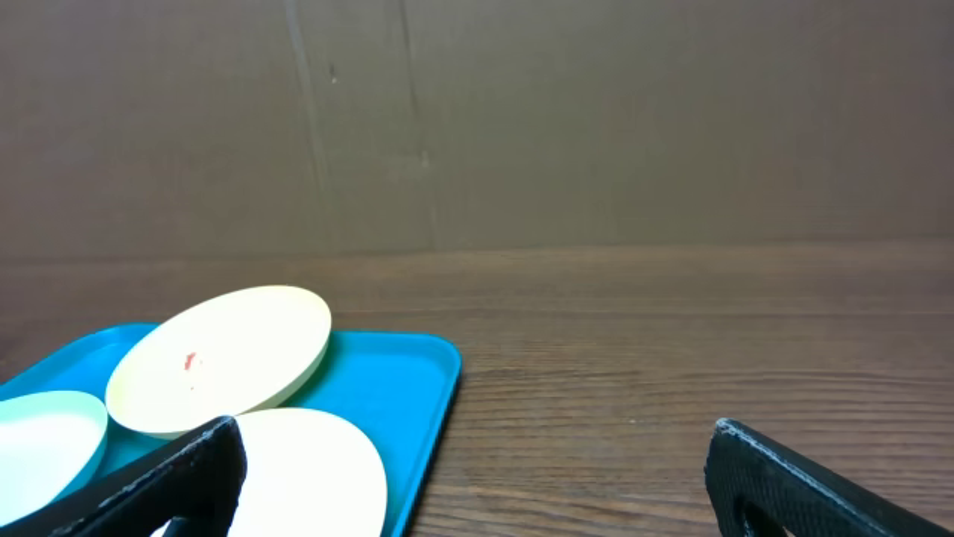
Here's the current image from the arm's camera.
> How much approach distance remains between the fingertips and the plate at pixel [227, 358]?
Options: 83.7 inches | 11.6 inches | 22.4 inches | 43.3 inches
11.6 inches
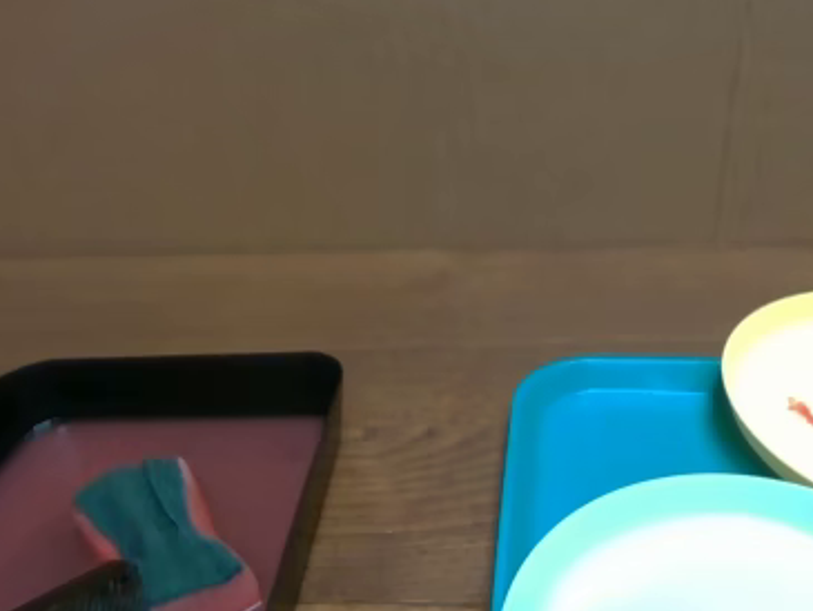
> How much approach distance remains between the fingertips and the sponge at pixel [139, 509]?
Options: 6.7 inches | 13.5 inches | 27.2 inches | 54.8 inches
6.7 inches
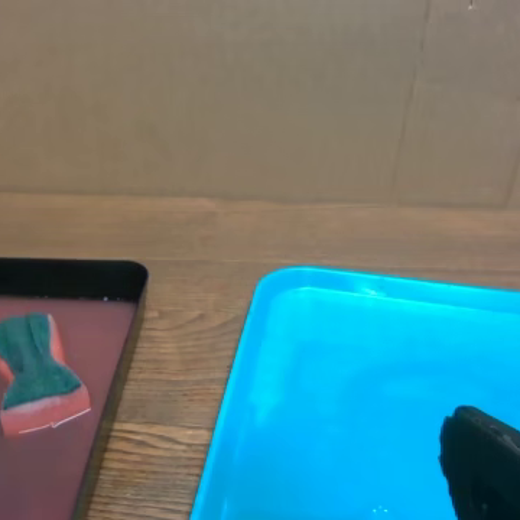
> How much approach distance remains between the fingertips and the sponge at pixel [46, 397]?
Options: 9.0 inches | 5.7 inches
5.7 inches
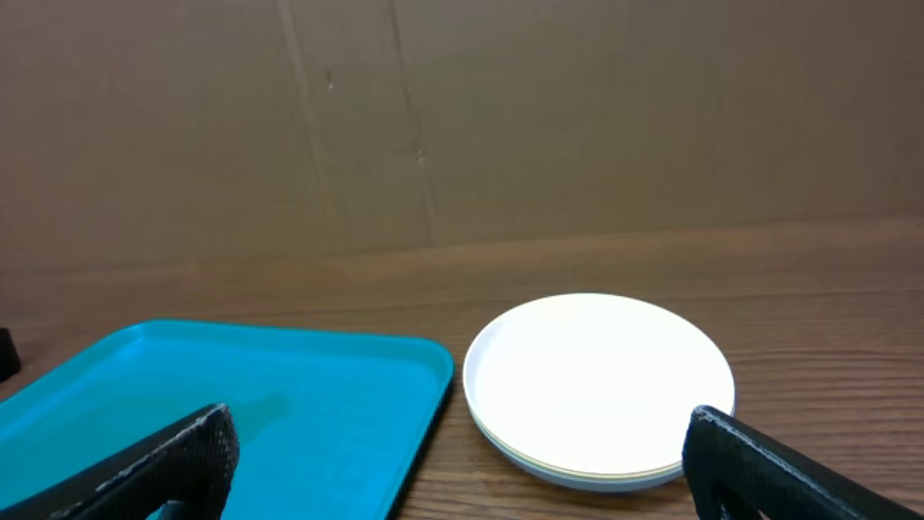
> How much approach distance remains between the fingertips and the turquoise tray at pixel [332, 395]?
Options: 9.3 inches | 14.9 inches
9.3 inches
